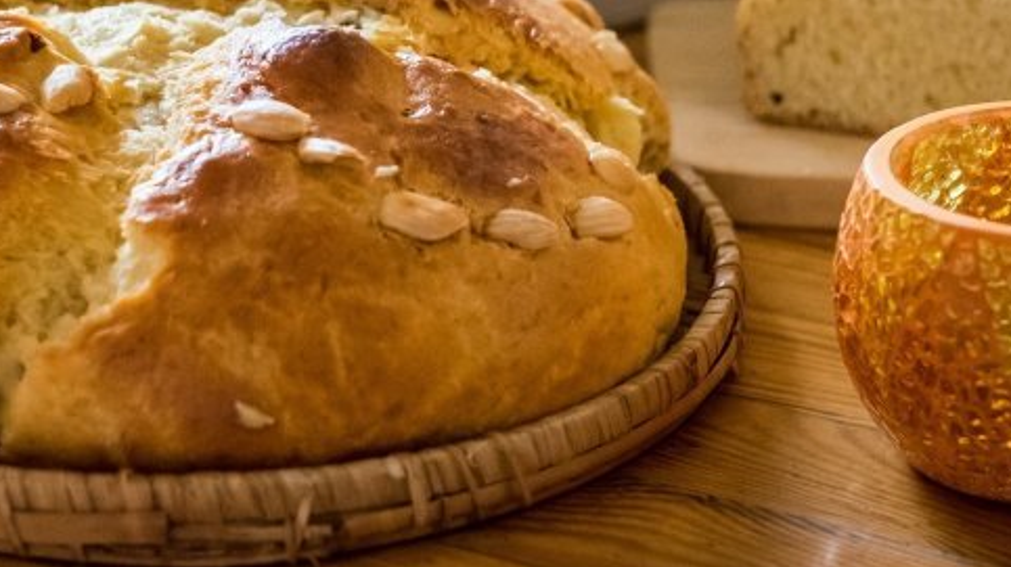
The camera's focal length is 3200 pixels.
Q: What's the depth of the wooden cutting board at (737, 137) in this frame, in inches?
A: 35.1
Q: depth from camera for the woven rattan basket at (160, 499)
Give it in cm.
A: 69.1
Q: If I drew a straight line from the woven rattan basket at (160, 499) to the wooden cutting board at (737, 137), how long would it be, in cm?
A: 26.5
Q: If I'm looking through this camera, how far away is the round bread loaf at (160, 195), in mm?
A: 713
